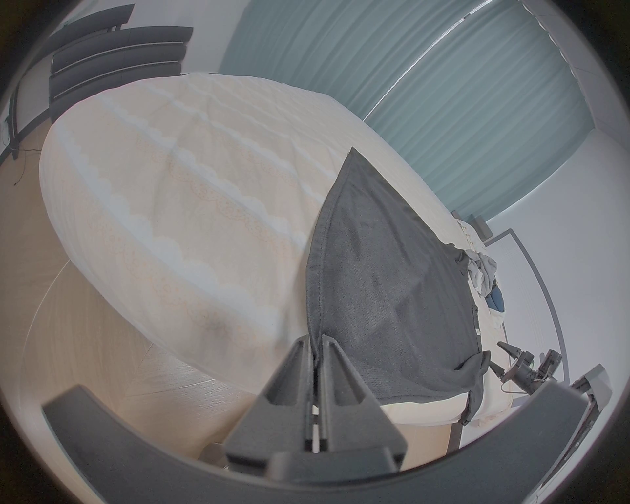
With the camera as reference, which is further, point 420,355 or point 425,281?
point 425,281

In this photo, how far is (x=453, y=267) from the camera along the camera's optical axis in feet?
1.286

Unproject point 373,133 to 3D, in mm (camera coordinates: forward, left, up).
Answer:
(918, -380, 761)

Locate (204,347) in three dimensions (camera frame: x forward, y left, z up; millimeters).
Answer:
(86, 68, -59)

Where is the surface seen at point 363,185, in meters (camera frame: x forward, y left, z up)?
(0.277, -0.085, 0.116)

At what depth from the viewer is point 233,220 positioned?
0.418 ft

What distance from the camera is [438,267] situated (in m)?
0.316

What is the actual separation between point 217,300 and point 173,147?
15.5 cm

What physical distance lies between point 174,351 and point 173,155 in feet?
0.535

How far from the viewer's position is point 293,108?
354 mm

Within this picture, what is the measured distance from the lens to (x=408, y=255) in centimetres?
25.0

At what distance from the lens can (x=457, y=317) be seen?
0.281 m

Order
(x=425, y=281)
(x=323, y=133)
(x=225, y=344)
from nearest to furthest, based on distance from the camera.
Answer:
(x=225, y=344), (x=425, y=281), (x=323, y=133)

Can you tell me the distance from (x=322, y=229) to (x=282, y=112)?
32.3 centimetres

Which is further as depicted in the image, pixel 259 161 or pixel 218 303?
pixel 259 161

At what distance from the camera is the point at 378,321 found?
0.151 m

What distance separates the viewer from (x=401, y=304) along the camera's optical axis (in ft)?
0.599

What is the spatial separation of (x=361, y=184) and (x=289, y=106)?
0.308m

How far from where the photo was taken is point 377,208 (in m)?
0.261

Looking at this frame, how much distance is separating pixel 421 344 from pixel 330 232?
0.582 feet

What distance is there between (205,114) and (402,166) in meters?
0.877

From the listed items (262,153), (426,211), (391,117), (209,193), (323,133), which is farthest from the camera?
(391,117)

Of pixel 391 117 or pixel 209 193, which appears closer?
pixel 209 193
